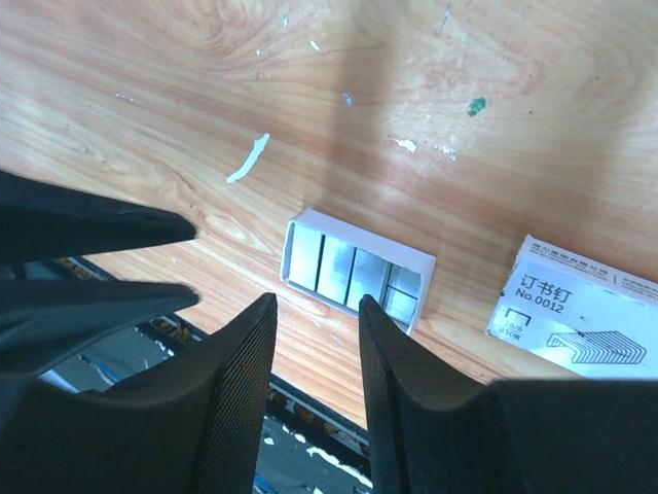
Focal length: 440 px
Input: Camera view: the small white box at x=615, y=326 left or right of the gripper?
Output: right
